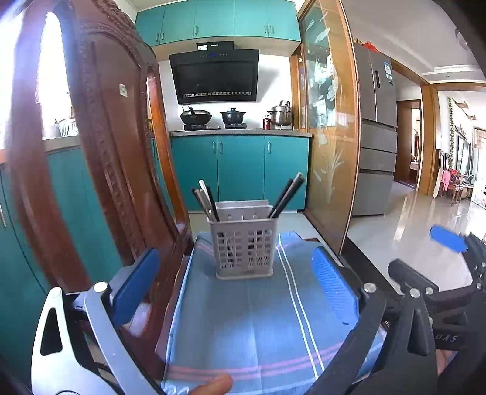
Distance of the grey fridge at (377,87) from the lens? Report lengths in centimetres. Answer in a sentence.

The estimated depth of the grey fridge at (377,87) from the camera is 125.2cm.

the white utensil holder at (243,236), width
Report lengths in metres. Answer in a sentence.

For the white utensil holder at (243,236), the width is 0.130m.

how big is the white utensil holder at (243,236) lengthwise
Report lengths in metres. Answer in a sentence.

The overall length of the white utensil holder at (243,236) works out to 0.185m.

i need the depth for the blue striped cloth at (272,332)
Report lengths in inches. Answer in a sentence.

Seen from the camera, the blue striped cloth at (272,332) lies at a depth of 10.1in.

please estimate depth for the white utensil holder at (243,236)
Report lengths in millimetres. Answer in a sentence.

The camera sees the white utensil holder at (243,236) at a depth of 373mm.

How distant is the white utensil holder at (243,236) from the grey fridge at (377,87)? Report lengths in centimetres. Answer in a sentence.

The distance from the grey fridge at (377,87) to the white utensil holder at (243,236) is 208.7cm.

